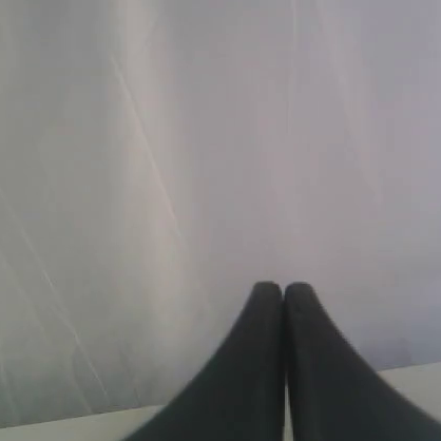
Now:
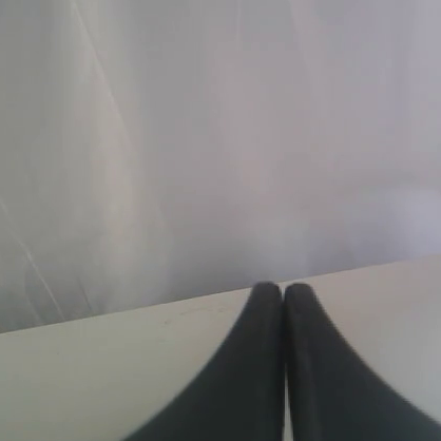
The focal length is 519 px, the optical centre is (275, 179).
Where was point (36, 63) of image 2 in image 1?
[92, 157]
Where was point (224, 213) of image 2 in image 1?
hidden
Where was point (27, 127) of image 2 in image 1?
[81, 216]
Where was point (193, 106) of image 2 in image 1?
[243, 196]
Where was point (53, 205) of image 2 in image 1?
[103, 291]
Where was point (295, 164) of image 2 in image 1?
[346, 252]
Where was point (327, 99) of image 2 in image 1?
[379, 189]
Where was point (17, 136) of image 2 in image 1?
[71, 225]
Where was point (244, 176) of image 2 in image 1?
[293, 264]
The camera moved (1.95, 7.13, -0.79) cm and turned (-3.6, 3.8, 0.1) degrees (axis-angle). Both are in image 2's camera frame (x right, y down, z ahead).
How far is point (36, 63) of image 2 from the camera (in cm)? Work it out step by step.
In image 1: (92, 157)
Lens distortion: small
Corrected for the turn = (92, 157) rotated by (3.6, -3.8, -0.1) degrees = (51, 124)
Shift in y = 124 - 63 = 61 px
Pixels from centre = 124 - 179 = -55 px
Depth = (focal length × move down - pixels from centre × move ahead) / shift = (519 × 7.13 - (-55) × (-0.79)) / 61 = (3700.47 - 43.45) / 61 = 3657.02 / 61 = 60.0 cm
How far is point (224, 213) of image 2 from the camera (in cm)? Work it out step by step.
In image 1: hidden, so can't triangulate
Depth by eye ≈ 70.3 cm
